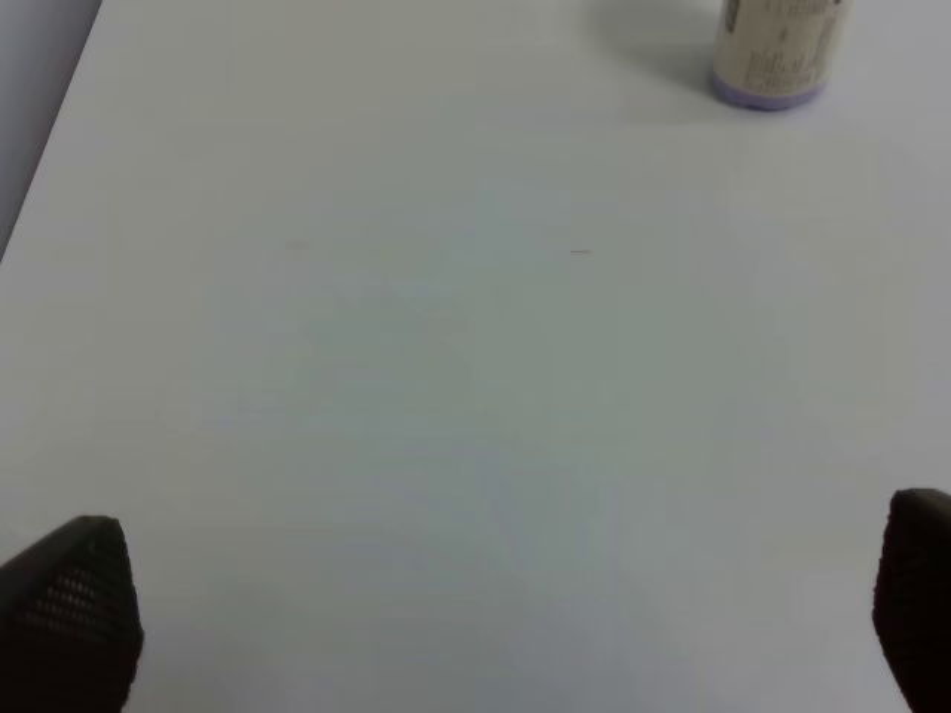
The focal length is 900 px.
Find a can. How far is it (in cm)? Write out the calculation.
Pixel: (777, 45)
Edge pixels: (715, 54), (834, 54)
Size in pixels = 834 − 715 = 119 px
Physical size ≈ 5.8 cm
Depth = focal length × physical size ÷ size in pixels = 900 × 5.8 ÷ 119 = 43.9 cm
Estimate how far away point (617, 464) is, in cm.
38.4
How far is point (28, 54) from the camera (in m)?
0.545
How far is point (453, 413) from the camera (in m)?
0.400
